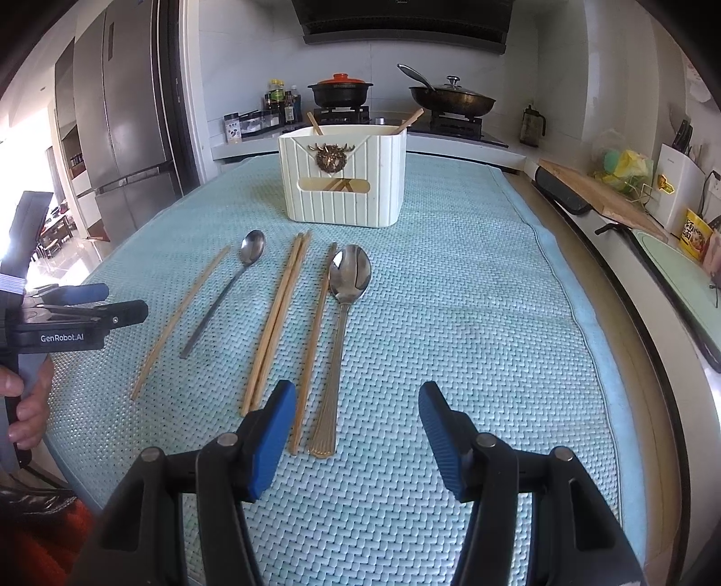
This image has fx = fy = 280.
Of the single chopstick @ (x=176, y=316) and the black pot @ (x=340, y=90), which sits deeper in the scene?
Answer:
black pot
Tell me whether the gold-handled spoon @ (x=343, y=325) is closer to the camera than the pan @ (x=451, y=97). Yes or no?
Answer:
Yes
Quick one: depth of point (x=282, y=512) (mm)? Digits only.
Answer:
124
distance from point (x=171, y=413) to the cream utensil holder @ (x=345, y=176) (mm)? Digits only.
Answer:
309
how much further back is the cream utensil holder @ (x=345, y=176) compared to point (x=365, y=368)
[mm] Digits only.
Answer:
110
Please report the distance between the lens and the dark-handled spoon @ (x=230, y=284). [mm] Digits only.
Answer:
269
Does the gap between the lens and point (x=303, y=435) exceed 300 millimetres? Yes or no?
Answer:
No
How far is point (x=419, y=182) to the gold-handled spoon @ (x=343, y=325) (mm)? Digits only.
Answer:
406
